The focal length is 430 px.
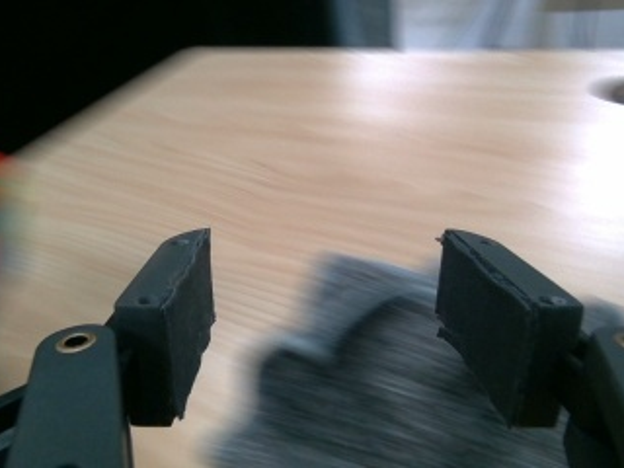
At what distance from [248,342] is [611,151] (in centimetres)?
27.5

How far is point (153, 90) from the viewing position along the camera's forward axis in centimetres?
57.0

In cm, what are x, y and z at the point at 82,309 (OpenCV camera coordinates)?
(-15.5, 5.1, 27.8)

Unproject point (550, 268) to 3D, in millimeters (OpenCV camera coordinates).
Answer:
(129, 19, 235)

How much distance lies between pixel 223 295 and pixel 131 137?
29.1 cm

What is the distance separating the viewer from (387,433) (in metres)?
0.181

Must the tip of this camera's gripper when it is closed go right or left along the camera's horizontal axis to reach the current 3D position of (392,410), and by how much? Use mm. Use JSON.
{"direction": "right", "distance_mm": 32}

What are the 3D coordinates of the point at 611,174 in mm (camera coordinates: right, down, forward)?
(193, -38, 281)

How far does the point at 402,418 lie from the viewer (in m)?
0.184

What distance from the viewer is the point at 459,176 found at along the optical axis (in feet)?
1.011

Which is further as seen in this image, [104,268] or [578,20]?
[578,20]

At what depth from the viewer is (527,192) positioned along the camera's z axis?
11.17 inches

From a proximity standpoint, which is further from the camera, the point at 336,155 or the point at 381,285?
the point at 336,155

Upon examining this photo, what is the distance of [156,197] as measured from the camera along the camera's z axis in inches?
14.38

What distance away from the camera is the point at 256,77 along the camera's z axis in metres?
0.530

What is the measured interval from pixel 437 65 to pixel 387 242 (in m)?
0.270

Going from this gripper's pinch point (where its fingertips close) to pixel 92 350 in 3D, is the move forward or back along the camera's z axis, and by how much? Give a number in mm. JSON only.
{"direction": "back", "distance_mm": 52}

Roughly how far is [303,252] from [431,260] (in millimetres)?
81

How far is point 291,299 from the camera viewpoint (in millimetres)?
252

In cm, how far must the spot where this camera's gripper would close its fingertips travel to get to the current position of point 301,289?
14.7

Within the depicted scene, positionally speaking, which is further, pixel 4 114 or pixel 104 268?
pixel 4 114

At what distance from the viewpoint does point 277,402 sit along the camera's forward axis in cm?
19.8

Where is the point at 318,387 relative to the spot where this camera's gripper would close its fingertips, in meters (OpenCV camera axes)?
(0.000, 0.066, 0.087)

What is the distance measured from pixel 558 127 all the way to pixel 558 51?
14.5 centimetres

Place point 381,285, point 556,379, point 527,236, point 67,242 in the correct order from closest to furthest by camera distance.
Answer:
point 556,379 → point 381,285 → point 527,236 → point 67,242

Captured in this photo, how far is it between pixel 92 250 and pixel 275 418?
0.217 meters

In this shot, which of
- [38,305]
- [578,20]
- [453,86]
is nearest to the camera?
[38,305]
